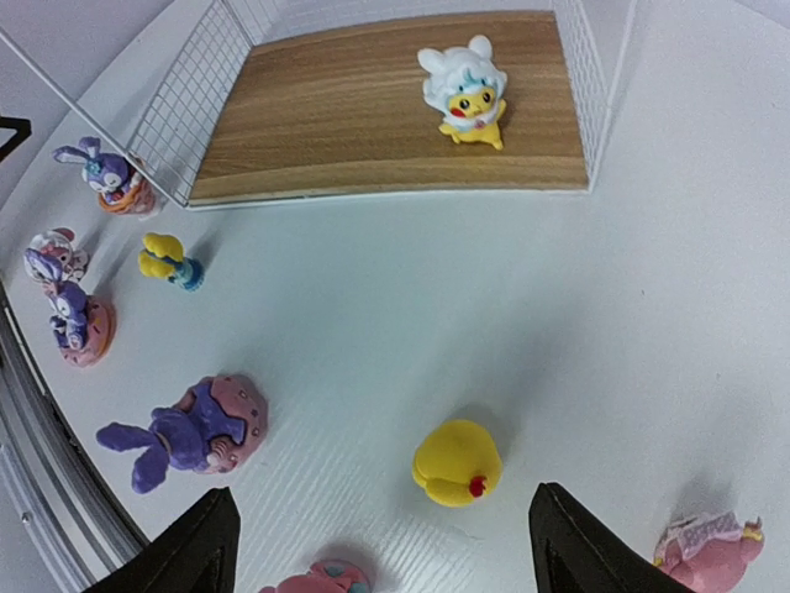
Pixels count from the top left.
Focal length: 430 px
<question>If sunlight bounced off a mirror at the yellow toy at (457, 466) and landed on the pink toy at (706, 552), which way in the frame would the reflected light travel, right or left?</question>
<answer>right</answer>
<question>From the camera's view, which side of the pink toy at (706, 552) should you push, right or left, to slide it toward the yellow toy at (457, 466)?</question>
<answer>right</answer>
